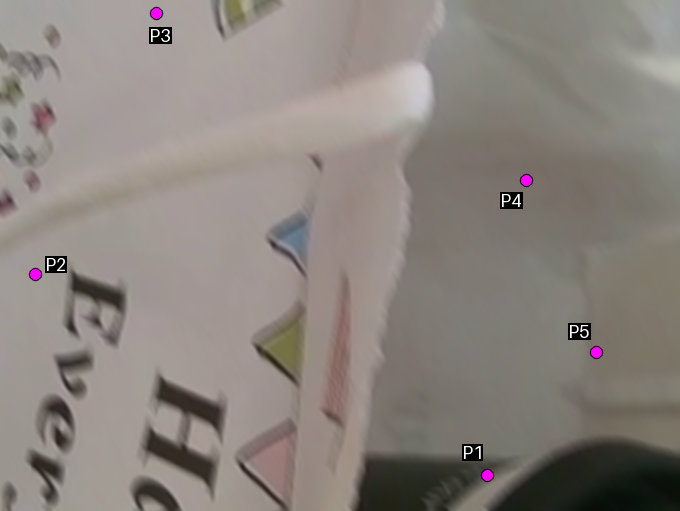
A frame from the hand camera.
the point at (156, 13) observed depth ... 144 mm.
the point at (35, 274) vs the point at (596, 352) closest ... The point at (35, 274).
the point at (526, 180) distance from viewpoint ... 208 mm.
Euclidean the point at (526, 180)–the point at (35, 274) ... 110 mm.
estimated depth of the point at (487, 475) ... 144 mm.
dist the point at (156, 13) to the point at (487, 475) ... 86 mm.
